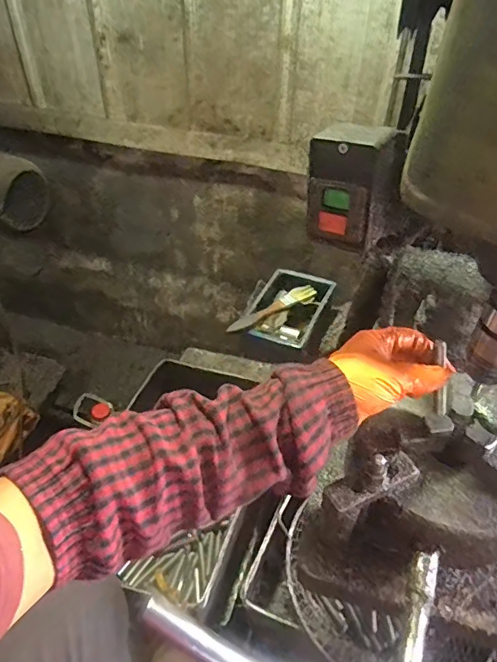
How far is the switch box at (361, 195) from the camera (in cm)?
39.6
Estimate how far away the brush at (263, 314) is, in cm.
68.4
